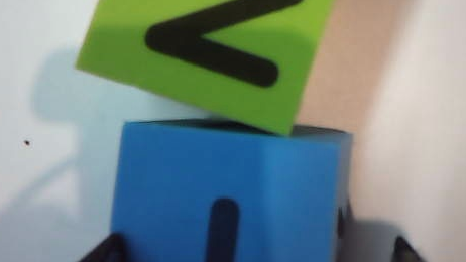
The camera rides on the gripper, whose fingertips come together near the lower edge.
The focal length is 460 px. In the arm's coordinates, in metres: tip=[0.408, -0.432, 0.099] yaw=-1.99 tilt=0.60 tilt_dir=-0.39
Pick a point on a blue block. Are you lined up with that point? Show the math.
Blue block: pixel (228, 216)
Going straight down, the gripper lands at: (257, 249)
Gap right in the image ≈ -0.006 m
Gap up in the image ≈ 0.007 m
Image right, in the arm's axes = (cos(yaw), sin(yaw)) = (cos(-1.99), sin(-1.99)) = (-0.407, -0.913)
Image up, in the arm's axes = (-sin(yaw), cos(yaw)) = (0.913, -0.407)
Move = gap right × image right + gap up × image up = -0.006 × (-0.407, -0.913) + 0.007 × (0.913, -0.407) = (0.009, 0.003) m
Goal = tip + move = (0.408, -0.432) + (0.009, 0.003) = (0.417, -0.429) m
Length of the move = √(0.009² + 0.003²) = 0.009 m
Lined up (within 0.02 m)? 0.009 < 0.02, so yes
